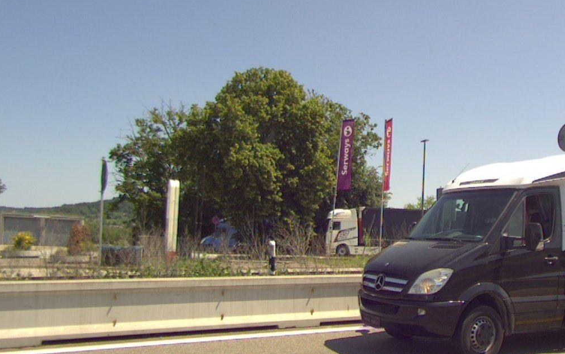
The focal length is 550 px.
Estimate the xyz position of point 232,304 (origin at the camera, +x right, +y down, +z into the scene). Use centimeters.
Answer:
(-76, 190, 868)

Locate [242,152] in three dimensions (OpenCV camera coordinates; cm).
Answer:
(-195, -118, 2963)

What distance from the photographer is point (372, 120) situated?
51.9 metres

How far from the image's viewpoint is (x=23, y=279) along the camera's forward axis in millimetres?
7668

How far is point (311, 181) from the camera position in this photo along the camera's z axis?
31.8 m

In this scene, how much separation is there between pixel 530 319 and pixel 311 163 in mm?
24623

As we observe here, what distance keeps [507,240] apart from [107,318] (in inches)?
218

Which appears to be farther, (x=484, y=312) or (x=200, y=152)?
(x=200, y=152)

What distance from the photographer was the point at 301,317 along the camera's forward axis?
895 centimetres

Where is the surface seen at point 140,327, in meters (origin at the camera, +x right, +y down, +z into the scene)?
(-1.96, 2.03, 8.05)

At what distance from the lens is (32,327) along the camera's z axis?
764cm

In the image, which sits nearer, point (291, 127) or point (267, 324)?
point (267, 324)

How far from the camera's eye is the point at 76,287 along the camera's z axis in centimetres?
791

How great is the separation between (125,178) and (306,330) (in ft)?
153

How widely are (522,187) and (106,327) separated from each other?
19.7ft

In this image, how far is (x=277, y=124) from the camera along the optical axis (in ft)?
105

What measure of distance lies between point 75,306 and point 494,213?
20.9ft

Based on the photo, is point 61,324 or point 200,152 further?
point 200,152

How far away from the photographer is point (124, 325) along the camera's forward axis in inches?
316

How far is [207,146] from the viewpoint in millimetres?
33512

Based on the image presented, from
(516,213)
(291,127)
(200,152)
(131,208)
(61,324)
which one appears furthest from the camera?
(131,208)

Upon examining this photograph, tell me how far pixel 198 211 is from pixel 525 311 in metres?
46.3

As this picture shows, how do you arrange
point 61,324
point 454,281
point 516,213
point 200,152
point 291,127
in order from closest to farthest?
point 454,281
point 61,324
point 516,213
point 291,127
point 200,152
